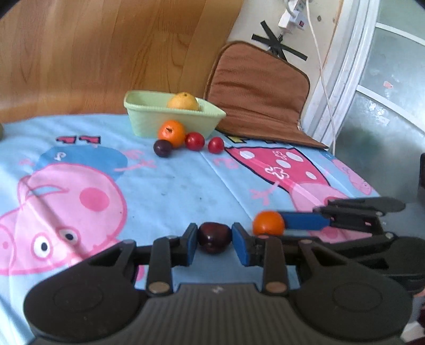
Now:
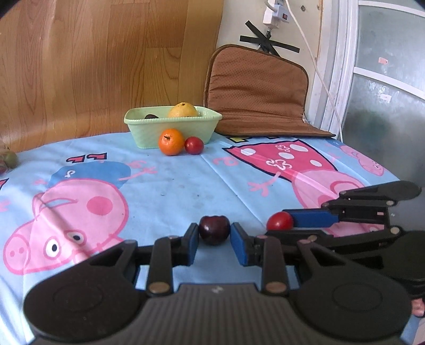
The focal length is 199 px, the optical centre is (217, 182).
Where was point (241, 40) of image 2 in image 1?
[252, 38]
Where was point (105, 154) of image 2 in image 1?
[98, 137]
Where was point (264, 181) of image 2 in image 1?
[265, 190]
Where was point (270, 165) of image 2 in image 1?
[269, 173]
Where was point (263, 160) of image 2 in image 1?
[262, 166]
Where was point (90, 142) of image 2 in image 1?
[82, 121]
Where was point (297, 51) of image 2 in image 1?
[305, 59]
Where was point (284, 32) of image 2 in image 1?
[296, 39]
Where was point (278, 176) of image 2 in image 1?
[277, 185]
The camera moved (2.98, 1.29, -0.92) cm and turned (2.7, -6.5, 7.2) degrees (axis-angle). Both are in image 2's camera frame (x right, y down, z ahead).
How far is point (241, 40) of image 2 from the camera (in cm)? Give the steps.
Match in image 1: (252, 38)
Lens distortion: too large to triangulate
Depth by eye ≈ 43.5 cm
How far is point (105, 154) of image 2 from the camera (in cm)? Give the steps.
Match in image 1: (98, 137)
Lens distortion: too large to triangulate
Depth by eye ≈ 28.9 cm
